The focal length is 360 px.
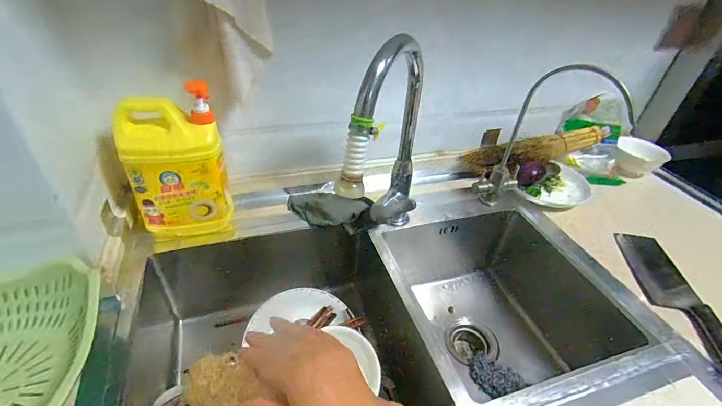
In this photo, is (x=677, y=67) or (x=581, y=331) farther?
(x=677, y=67)

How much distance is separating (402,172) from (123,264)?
482 mm

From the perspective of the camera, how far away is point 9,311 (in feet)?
1.550

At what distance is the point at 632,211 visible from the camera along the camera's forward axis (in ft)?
3.236

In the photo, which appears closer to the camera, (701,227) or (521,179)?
(521,179)

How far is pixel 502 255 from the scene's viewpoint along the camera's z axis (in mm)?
827

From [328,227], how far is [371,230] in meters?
0.083

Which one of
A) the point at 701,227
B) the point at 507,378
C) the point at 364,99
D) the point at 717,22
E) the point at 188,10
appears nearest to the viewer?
the point at 364,99

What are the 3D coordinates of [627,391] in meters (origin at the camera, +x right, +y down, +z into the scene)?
(0.365, 0.258, 0.495)

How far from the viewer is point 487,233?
2.786 ft

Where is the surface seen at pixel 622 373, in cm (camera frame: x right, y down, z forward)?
(36.8, 24.1, 50.8)

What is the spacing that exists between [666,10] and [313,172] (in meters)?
0.909

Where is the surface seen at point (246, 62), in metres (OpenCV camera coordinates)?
(-0.178, -0.219, 0.564)

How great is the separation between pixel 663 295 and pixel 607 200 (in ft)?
1.291

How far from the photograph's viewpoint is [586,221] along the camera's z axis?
3.331ft

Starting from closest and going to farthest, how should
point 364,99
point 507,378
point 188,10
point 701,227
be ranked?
point 364,99
point 188,10
point 507,378
point 701,227

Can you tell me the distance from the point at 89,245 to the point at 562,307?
0.825 meters

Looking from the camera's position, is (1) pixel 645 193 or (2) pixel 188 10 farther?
(1) pixel 645 193

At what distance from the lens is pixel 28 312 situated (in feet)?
1.568

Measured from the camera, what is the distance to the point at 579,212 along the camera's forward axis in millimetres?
1011

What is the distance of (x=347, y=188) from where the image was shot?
1.537 ft

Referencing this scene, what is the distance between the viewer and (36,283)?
490 mm

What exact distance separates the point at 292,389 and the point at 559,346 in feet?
2.071
